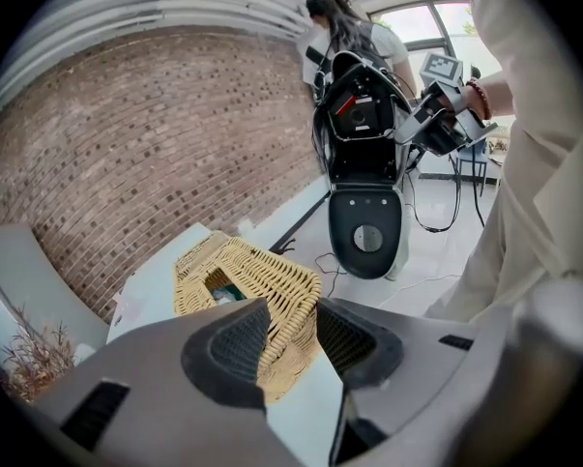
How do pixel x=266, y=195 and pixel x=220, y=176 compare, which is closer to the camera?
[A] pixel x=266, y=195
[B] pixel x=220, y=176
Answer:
B
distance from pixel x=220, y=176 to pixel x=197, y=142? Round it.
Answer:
1 foot.
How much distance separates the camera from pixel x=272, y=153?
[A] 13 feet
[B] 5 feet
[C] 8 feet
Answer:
B
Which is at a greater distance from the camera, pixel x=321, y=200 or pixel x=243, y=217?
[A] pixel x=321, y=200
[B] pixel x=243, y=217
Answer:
A
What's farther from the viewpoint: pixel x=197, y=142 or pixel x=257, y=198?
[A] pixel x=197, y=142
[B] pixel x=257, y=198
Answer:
B
